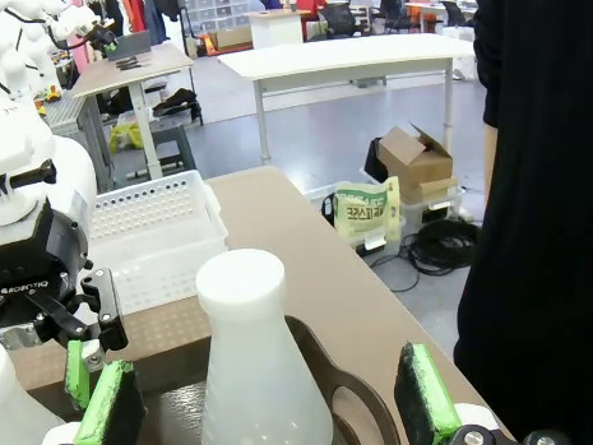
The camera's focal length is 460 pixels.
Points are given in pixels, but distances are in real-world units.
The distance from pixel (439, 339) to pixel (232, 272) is 1.5m.
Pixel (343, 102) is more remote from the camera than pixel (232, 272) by 3.8m.
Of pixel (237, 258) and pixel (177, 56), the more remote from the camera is pixel (177, 56).
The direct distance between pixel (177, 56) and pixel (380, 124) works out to 1.8m.
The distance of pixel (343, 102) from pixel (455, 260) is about 2.5m.
